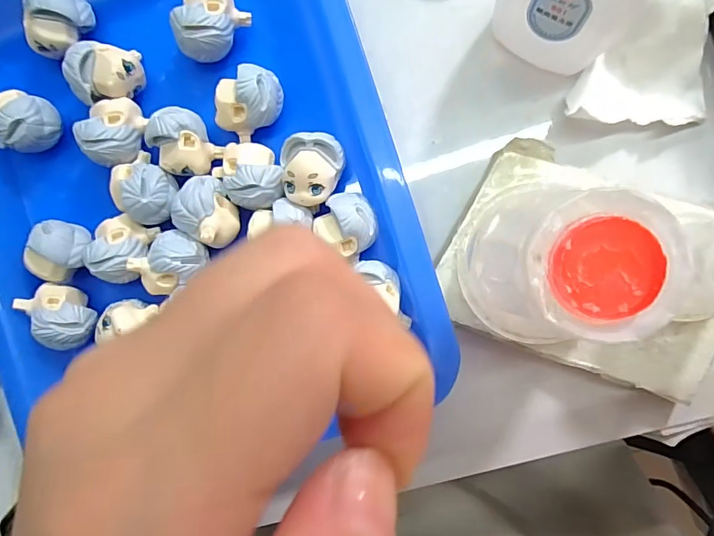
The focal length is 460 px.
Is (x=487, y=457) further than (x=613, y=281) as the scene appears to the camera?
Yes

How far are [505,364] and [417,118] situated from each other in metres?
0.106

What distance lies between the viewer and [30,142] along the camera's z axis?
183 mm

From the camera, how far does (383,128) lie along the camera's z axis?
0.545ft

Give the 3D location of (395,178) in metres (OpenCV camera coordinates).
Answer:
(0.014, -0.032, 0.165)

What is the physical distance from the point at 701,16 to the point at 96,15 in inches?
9.21

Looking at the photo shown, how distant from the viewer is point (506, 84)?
185 millimetres

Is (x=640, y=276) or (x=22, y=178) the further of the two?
(x=22, y=178)

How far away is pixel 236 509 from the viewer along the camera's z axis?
2.22 inches

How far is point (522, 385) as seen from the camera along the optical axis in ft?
0.613

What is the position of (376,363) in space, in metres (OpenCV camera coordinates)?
(0.003, 0.013, 0.063)

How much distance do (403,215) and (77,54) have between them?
0.458 feet

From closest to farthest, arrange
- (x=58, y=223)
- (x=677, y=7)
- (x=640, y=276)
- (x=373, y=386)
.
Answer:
(x=373, y=386)
(x=640, y=276)
(x=677, y=7)
(x=58, y=223)

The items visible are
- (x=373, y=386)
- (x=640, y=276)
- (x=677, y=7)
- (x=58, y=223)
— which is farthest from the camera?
(x=58, y=223)

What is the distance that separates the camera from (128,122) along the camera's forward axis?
0.181 meters

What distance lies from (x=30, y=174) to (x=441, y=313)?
18.9cm

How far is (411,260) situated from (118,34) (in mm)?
160

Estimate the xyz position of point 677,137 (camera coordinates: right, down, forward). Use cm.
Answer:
(12.3, -5.0, 18.0)

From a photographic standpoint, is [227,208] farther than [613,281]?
Yes

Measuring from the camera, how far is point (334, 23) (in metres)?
0.166

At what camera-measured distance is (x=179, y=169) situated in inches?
7.01

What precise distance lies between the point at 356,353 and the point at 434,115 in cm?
15.3

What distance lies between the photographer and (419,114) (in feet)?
0.625
